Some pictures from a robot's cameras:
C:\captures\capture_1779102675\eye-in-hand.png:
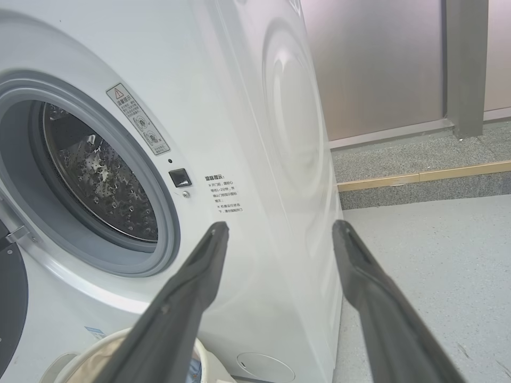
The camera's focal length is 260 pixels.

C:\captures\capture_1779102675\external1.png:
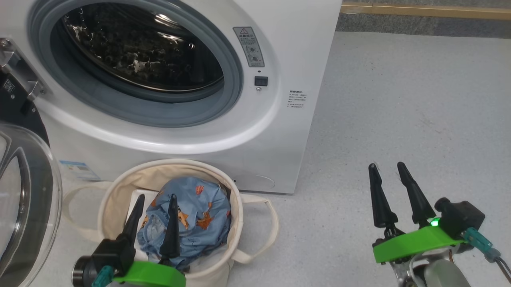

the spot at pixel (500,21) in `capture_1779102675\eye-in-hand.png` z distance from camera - 763 millimeters
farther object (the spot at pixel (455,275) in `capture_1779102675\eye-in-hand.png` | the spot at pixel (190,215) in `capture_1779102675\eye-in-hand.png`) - The spot at pixel (455,275) in `capture_1779102675\eye-in-hand.png`
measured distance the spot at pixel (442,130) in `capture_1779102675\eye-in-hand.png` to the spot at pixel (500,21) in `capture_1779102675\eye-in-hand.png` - 392 millimeters
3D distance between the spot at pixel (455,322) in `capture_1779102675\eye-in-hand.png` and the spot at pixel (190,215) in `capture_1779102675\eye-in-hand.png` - 577 millimeters
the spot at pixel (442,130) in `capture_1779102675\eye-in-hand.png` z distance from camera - 961 millimeters
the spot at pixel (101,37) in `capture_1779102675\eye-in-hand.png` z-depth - 240 millimeters
